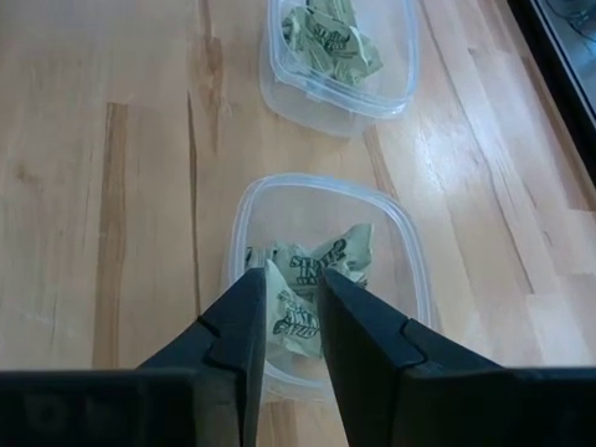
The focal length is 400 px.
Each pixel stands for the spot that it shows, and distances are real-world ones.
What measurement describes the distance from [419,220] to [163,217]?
161 mm

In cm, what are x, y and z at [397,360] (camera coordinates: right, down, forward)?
(1.5, 2.1, 6.3)

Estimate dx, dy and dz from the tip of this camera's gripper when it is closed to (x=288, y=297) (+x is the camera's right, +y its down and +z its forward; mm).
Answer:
(-5, 11, 50)

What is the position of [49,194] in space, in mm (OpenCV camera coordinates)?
(-113, -13, 173)

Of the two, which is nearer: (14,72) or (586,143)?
(14,72)

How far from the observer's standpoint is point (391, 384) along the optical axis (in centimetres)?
6.4

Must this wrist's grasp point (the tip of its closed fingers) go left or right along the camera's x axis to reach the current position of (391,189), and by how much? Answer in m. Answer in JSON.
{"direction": "right", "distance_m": 0.059}

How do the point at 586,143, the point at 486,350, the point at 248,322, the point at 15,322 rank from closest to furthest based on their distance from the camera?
the point at 248,322 → the point at 15,322 → the point at 486,350 → the point at 586,143

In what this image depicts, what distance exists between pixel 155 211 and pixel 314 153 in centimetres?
10.6

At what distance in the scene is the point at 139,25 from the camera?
0.233 meters

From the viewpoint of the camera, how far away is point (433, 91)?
1.093 feet

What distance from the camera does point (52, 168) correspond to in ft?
0.585

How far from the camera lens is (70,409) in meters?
0.035

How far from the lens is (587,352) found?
0.283 meters

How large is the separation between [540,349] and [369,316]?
0.240m

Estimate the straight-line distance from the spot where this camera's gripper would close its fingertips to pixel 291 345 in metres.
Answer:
0.063

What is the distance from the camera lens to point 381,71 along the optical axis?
30.7cm

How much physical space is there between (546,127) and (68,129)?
0.390 m

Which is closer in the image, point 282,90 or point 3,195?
point 3,195

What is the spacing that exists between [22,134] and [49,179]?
0.026 meters

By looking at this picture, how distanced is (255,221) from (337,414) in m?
0.101

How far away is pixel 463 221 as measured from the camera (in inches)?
11.18

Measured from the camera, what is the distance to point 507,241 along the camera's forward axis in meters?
0.295

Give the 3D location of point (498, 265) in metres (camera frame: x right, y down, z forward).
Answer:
(0.132, 0.028, 0.281)

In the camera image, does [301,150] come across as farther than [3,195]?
Yes

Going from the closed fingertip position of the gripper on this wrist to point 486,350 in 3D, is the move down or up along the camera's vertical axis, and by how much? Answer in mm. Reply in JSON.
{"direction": "down", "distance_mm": 57}

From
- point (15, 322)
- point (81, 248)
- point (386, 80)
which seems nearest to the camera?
point (15, 322)
